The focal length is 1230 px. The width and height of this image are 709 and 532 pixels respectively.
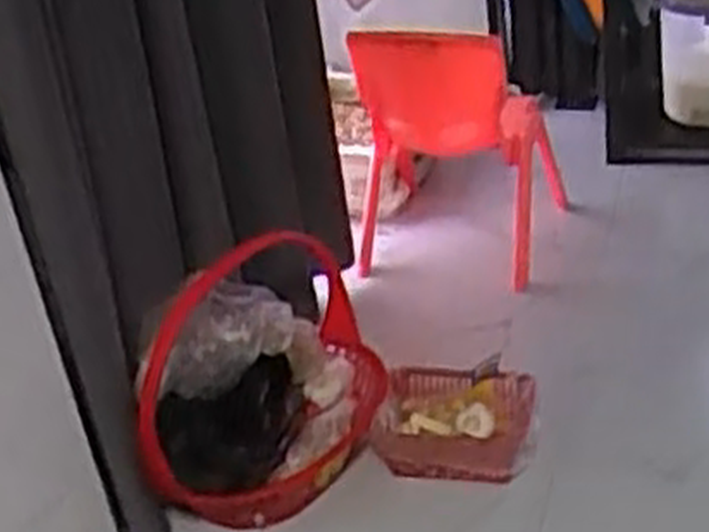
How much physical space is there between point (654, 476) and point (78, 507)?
0.729m

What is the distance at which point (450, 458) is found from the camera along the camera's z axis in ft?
5.327

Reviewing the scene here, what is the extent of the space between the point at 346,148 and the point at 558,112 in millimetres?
388

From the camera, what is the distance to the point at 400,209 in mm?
2055

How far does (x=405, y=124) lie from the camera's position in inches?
69.29

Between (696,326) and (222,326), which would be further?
(696,326)

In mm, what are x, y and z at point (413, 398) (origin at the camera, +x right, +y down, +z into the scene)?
(81, 181, 1670)

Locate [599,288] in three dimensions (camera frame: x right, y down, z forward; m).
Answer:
(0.372, 0.034, 1.839)

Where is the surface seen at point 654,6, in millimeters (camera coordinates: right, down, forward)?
(474, -411, 1919)

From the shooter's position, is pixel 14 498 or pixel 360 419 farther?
pixel 360 419

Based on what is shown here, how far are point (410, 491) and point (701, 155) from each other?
805 millimetres

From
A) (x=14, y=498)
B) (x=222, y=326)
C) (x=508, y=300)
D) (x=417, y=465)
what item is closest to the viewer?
(x=14, y=498)

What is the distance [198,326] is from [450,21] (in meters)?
0.726

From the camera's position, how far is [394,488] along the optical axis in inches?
64.64

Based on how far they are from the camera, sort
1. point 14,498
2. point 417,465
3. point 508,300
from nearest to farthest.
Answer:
point 14,498, point 417,465, point 508,300

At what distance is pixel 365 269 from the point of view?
1974mm

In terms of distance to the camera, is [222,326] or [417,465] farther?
[417,465]

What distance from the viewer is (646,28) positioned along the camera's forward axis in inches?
77.87

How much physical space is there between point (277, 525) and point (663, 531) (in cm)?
50.5

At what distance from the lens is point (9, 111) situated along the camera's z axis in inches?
52.67

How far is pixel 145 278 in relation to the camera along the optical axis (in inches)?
63.70

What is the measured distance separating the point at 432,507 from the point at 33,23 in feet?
2.508

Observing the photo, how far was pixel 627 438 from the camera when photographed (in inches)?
64.86
